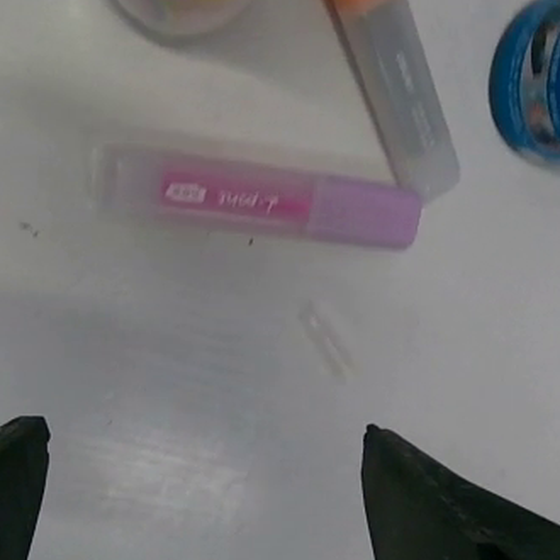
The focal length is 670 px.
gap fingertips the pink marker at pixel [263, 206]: 103 mm
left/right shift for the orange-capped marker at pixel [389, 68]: Right 60 mm
